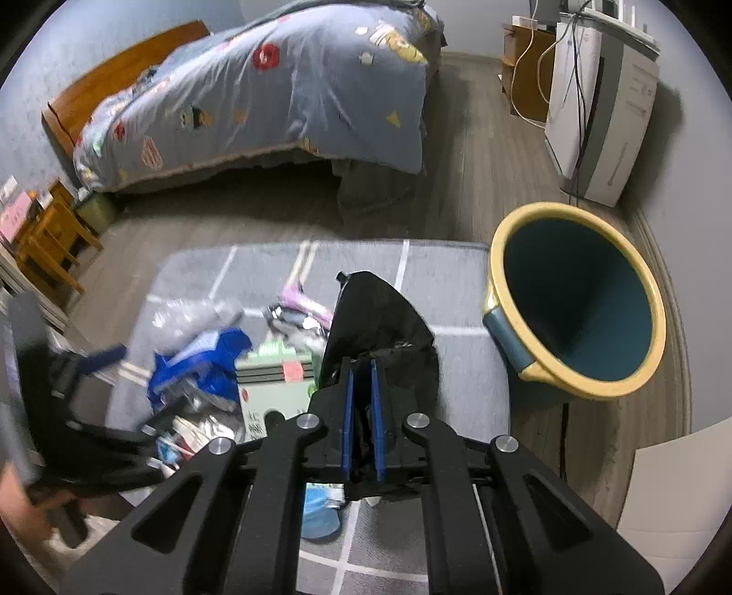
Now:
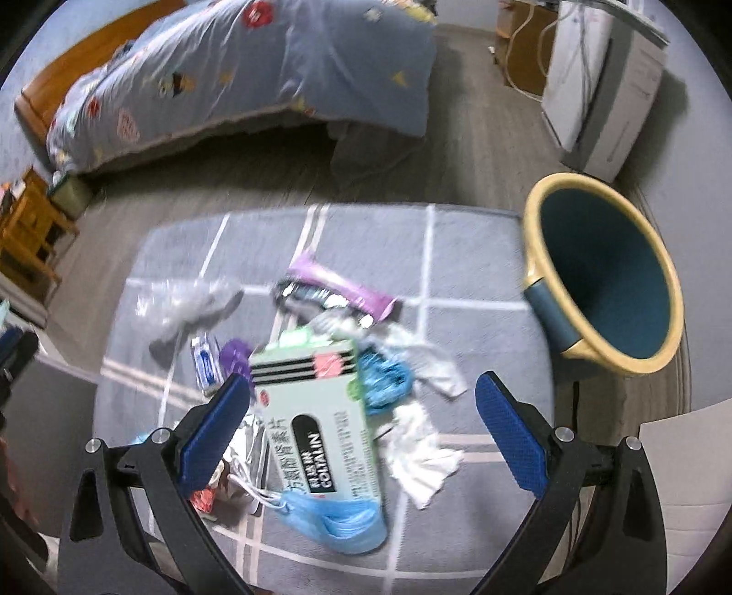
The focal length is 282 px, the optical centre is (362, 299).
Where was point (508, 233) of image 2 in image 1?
[477, 264]
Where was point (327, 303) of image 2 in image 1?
[304, 325]
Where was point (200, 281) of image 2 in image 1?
[208, 302]
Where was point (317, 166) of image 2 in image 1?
[326, 200]
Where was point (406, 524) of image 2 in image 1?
[359, 519]
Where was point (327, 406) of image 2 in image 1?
[292, 404]
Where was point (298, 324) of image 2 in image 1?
[285, 341]
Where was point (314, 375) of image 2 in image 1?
[283, 379]
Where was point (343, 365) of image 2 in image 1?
[304, 372]
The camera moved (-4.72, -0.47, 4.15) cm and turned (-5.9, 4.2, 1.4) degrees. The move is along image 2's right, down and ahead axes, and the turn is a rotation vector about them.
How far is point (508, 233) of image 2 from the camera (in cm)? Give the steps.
Match in image 1: (477, 264)
Lens distortion: too large to triangulate
Depth ~ 26.4 cm
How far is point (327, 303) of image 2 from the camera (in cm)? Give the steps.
Match in image 1: (304, 325)
Lens distortion: small
With the camera's turn undone = (304, 325) rotated by (5.9, -4.2, -1.4) degrees = (283, 298)
Parallax in x = 283 - 327 = -44 px
Pixels from centre = 283 - 362 = -79 px
Depth = (focal length * move right - pixels from centre * move ahead) / parallax = (282 * (-4.72) - (-79) * 4.15) / (-44) = (-1331.04 - (-327.85)) / (-44) = -1003.19 / (-44) = 22.8 cm
